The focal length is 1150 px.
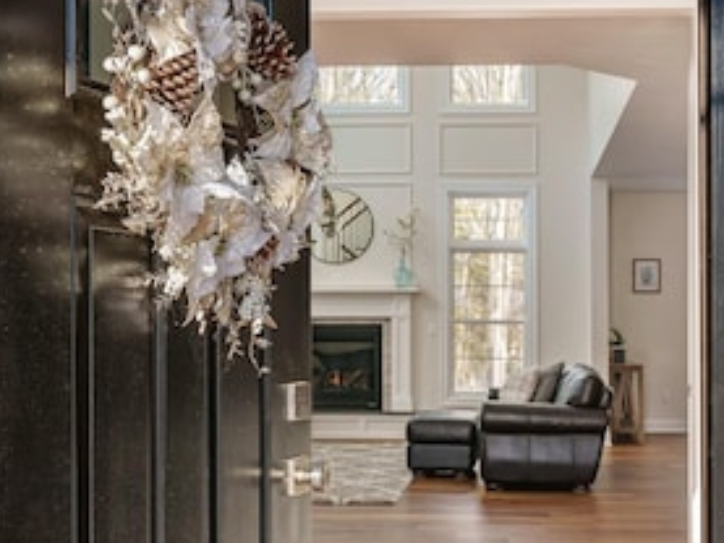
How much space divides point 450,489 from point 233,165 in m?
6.59

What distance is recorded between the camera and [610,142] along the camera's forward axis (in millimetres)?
8665

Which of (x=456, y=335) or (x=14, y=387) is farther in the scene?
(x=456, y=335)

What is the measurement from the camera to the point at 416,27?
4882 mm

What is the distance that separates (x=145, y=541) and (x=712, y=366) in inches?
39.3

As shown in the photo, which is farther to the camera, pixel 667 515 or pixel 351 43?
pixel 667 515

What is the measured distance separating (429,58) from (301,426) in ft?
11.2

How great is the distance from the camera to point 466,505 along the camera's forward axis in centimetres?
757

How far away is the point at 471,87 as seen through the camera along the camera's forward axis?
12.1 metres

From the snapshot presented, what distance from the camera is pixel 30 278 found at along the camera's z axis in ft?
5.46

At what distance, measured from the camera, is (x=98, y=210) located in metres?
1.82

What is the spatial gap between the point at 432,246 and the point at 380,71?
6.28ft

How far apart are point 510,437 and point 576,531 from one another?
156 centimetres

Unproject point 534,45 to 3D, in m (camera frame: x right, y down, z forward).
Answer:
(0.77, -1.00, 5.16)

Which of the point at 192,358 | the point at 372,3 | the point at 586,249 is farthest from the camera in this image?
the point at 586,249

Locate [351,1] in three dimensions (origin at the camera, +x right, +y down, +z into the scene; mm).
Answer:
(-42, -1094, 4705)

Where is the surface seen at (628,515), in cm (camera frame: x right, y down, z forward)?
(167, 153, 714)

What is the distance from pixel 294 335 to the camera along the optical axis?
240 cm

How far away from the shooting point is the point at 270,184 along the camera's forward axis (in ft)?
6.79

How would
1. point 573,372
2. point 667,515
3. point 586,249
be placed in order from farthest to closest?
point 586,249, point 573,372, point 667,515

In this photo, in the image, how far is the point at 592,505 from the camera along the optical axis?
7551mm

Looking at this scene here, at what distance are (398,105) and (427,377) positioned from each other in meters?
2.85

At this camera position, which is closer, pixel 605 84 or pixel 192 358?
pixel 192 358
